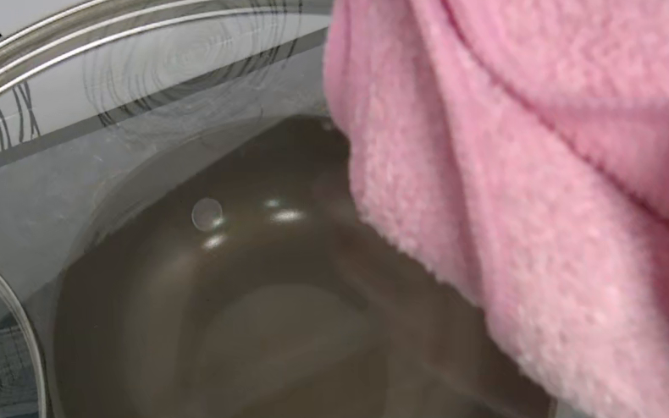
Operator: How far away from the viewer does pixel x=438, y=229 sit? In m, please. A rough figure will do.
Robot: 0.12 meters
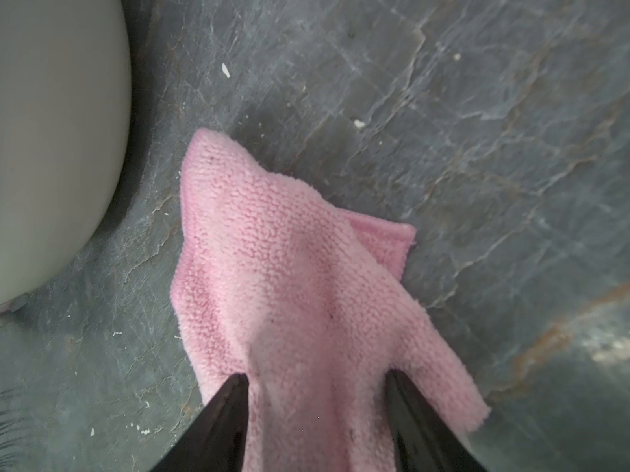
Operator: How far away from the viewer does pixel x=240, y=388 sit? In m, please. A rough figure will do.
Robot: 0.09 meters
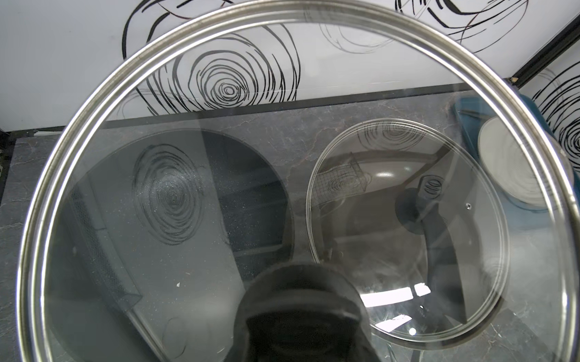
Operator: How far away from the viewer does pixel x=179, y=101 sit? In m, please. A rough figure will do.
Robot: 0.50 meters
